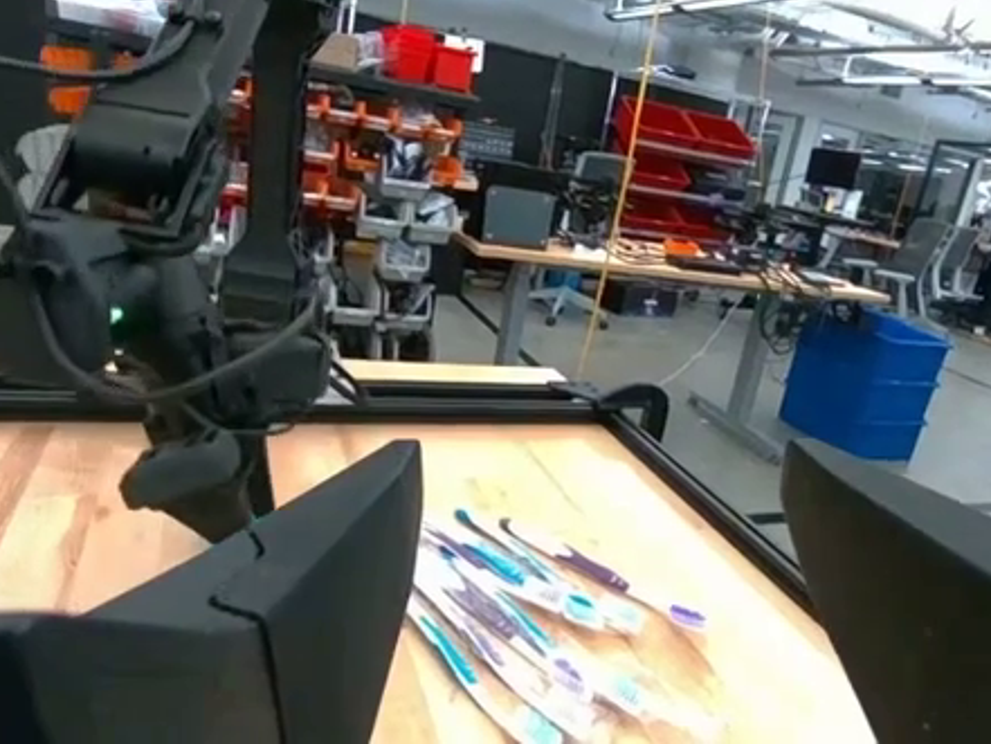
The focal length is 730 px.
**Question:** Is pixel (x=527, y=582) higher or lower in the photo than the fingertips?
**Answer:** lower

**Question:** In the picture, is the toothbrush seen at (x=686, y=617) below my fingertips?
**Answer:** yes

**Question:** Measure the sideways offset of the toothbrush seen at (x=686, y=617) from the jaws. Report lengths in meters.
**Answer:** 0.097 m right

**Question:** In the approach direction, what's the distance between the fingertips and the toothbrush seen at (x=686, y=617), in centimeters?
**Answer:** approximately 31.0 cm

